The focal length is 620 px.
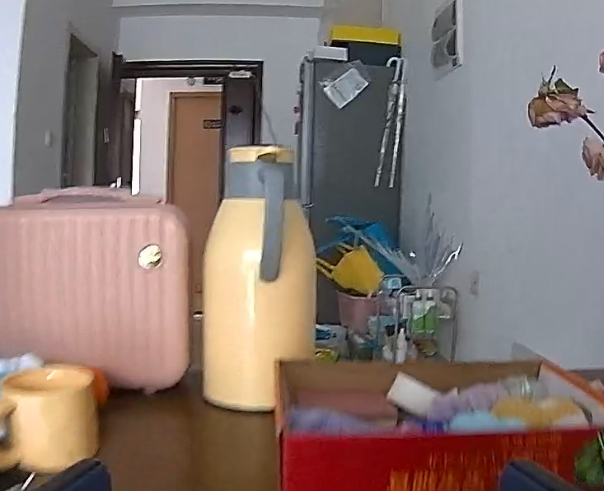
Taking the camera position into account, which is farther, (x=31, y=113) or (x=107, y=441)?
(x=31, y=113)

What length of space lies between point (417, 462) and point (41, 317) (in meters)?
0.497

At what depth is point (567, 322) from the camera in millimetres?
1530

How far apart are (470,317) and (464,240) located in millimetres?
310

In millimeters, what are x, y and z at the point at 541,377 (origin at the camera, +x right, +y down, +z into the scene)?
(292, 156, 698)

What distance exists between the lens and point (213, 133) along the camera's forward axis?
532.0 cm

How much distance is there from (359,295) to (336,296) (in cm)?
34.6

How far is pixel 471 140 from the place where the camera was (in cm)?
230.9

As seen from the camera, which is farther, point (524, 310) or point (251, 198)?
point (524, 310)

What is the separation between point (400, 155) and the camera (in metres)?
3.404

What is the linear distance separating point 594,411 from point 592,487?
10.6 centimetres

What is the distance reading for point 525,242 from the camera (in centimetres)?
181.6

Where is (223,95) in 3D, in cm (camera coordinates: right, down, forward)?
(-65.8, -127.9, 509.6)

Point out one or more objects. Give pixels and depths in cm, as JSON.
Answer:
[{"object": "yellow jug", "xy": [258, 282], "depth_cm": 70.4}, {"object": "pink suitcase", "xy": [77, 286], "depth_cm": 72.5}, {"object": "yellow mug", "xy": [48, 418], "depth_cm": 51.2}]

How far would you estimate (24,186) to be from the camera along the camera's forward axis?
2.958m

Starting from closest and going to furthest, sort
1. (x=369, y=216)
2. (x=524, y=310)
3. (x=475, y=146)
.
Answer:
1. (x=524, y=310)
2. (x=475, y=146)
3. (x=369, y=216)

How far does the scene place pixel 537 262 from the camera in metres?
1.727

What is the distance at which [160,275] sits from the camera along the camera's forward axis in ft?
2.430
